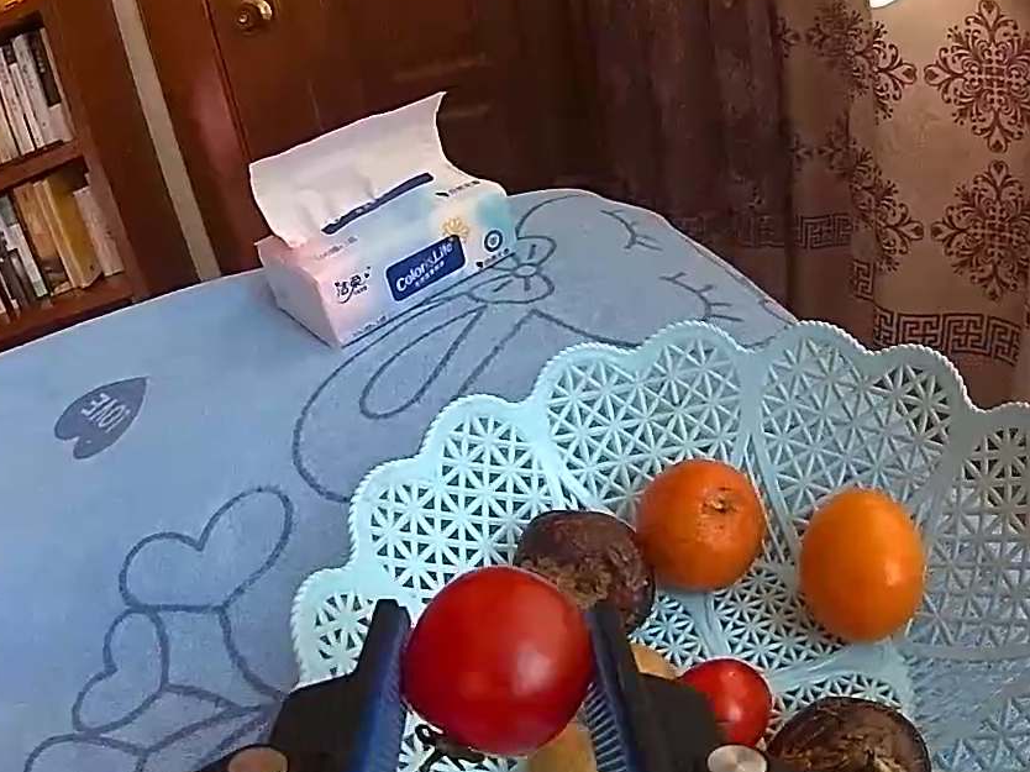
### what depth is the blue cloth at
a) 12.4 inches
b) 54.0 inches
c) 112.8 inches
d) 25.8 inches
a

### Which one is more in the foreground, the red tomato @ (500, 652) or the orange fruit @ (865, 547)?
a) the orange fruit
b) the red tomato
b

### The red tomato @ (500, 652) width?
a) 1.6 inches
b) 1.1 inches
b

